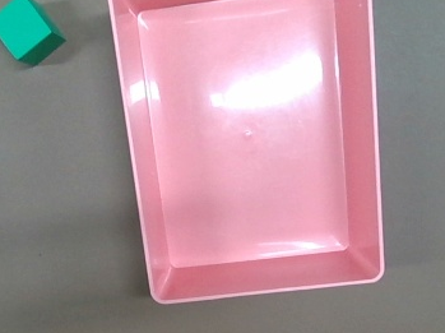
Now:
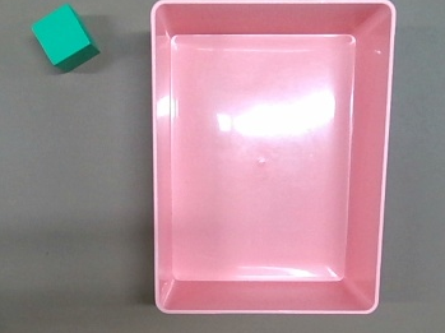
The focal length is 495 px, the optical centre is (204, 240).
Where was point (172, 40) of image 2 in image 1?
[139, 17]
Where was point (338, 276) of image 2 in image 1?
[342, 245]
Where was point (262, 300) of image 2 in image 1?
[262, 280]
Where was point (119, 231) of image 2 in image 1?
[109, 224]
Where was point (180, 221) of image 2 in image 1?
[171, 206]
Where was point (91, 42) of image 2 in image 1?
[53, 31]
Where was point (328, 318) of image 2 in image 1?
[336, 290]
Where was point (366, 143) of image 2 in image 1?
[355, 102]
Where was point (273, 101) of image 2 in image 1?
[253, 69]
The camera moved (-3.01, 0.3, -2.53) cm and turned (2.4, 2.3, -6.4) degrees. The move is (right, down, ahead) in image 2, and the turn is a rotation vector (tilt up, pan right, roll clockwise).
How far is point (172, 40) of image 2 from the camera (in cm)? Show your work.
Same point in image 1: (139, 17)
Lens distortion: small
Corrected for the turn = (139, 17) rotated by (-2.4, -2.3, 6.4) degrees = (144, 34)
Disparity in x = 144 - 172 = -28 px
Pixels from centre = 144 - 204 = -60 px
Depth = (focal length × move right - pixels from centre × move ahead) / disparity = (495 × (-3.01) - (-60) × (-2.53)) / (-28) = (-1489.95 - 151.8) / (-28) = -1641.75 / (-28) = 58.6 cm
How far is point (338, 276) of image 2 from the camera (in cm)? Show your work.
Same point in image 1: (342, 245)
Lens distortion: small
Corrected for the turn = (342, 245) rotated by (-2.4, -2.3, 6.4) degrees = (319, 280)
Disparity in x = 319 - 338 = -19 px
Pixels from centre = 319 - 204 = 115 px
Depth = (focal length × move right - pixels from centre × move ahead) / disparity = (495 × (-3.01) - 115 × (-2.53)) / (-19) = (-1489.95 - (-290.95)) / (-19) = -1199 / (-19) = 63.1 cm
